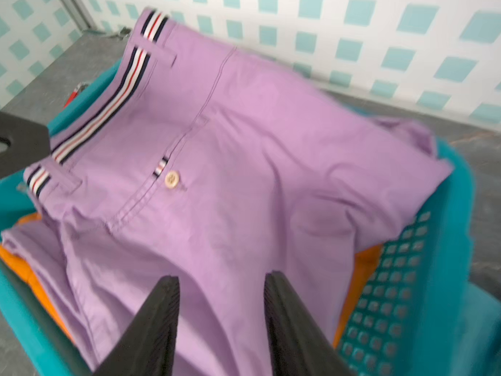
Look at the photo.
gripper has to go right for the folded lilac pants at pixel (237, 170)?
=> yes
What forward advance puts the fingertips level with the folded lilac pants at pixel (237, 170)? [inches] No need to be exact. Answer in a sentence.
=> Projected onto the approach axis, the distance from the fingertips to the folded lilac pants at pixel (237, 170) comes to 5 in.
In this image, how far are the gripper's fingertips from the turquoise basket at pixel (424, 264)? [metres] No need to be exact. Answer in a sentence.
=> Measured from the fingertips, the turquoise basket at pixel (424, 264) is 0.14 m away.
